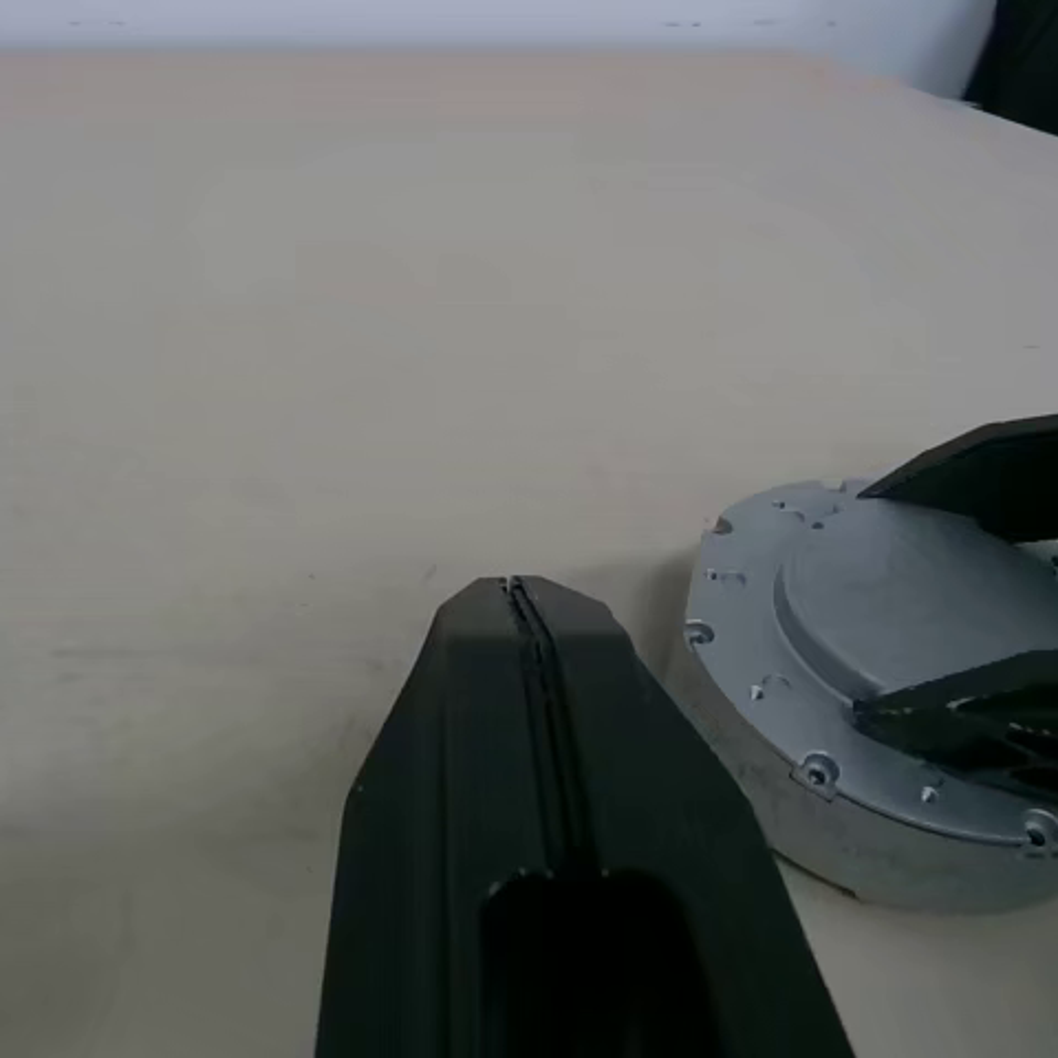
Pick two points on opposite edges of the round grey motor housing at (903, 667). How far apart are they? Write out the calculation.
Real span ≈ 9.5 cm
Edge pixels: (903, 466), (903, 907)
Span in pixels = 907 - 466 = 441 px
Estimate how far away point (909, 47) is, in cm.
82.9
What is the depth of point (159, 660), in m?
0.194
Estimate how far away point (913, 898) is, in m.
0.162
